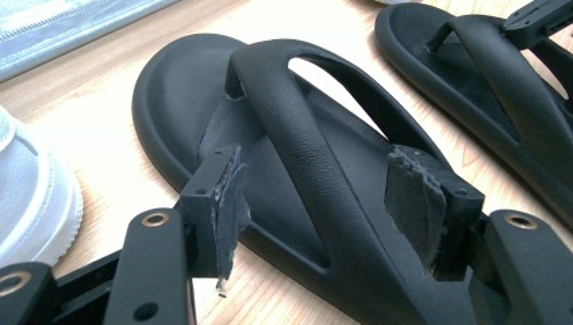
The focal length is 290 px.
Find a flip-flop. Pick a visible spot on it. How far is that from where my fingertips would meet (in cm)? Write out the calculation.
Where the fingertips would meet: at (312, 167), depth ≈ 11.2 cm
Flip-flop: at (222, 98), depth ≈ 18.9 cm
Ahead = object depth − fingertip depth = 18.9 − 11.2 = 7.7 cm
Right of the fingertips ≈ -5.1 cm
Down from the fingertips ≈ -4.4 cm
Total distance = √(ahead² + right² + down²) = √(7.7² + (-5.1)² + (-4.4)²) = 10.2 cm
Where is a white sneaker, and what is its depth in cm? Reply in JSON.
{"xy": [41, 194], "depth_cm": 11.9}
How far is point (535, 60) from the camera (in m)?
0.326
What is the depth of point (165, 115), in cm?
17.1
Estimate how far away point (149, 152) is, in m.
0.163
